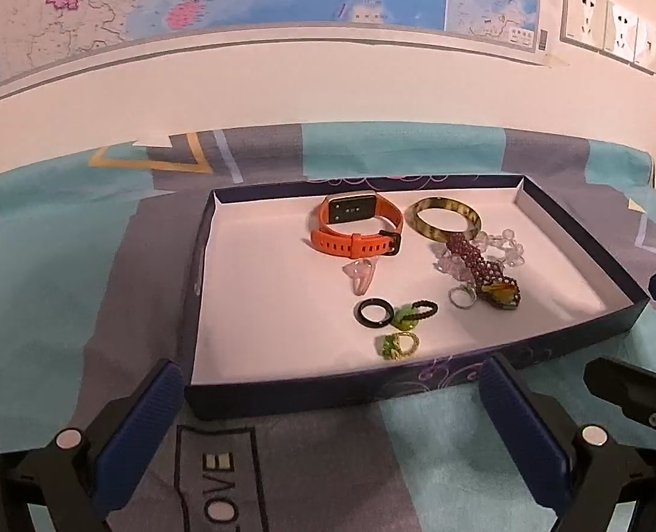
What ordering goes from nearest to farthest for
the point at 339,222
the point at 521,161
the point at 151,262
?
1. the point at 151,262
2. the point at 339,222
3. the point at 521,161

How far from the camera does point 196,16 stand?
0.29m

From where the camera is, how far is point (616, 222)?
0.32m

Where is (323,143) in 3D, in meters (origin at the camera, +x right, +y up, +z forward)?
(-0.005, 0.130, 0.378)

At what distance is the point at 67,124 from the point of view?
32.2 centimetres

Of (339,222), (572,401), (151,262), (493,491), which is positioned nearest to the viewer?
(493,491)

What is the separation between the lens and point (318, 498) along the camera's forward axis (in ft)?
0.45

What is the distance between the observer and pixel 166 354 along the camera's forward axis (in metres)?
0.19

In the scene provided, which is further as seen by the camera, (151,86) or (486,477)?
(151,86)

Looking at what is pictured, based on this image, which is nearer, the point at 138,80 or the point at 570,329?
the point at 570,329

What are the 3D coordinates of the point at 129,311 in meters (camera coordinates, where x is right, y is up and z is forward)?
(-0.131, -0.031, 0.217)

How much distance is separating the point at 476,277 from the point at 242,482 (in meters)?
0.19

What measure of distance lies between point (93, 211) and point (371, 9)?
0.36m

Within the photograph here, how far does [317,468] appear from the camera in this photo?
0.15m

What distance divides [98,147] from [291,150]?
0.742ft

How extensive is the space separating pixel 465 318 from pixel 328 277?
3.71 inches

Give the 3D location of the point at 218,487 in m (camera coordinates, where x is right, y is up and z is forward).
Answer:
(-0.049, -0.099, 0.137)

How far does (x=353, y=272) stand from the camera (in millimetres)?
247

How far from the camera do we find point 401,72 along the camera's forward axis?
1.183 ft

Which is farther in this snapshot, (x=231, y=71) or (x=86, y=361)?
(x=231, y=71)

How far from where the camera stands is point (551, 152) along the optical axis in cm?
42.5

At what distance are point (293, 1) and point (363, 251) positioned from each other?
0.26m

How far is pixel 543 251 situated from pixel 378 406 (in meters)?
0.21
